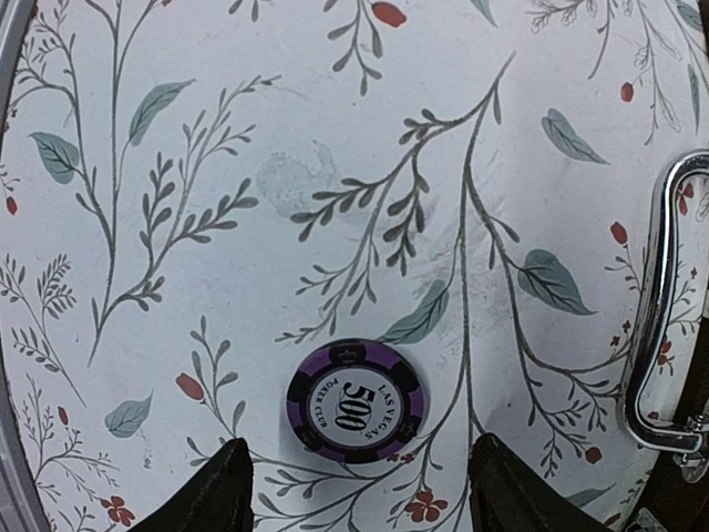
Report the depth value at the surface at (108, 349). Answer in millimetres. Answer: Roughly 110mm from the viewpoint.
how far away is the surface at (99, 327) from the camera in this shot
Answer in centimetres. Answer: Estimated at 10.9cm.
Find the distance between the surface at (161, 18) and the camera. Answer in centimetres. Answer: Its depth is about 9.8cm.
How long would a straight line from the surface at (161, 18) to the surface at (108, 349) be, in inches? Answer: Somewhere around 4.6in.
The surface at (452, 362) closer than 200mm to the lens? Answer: yep
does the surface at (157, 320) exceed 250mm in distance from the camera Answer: nope
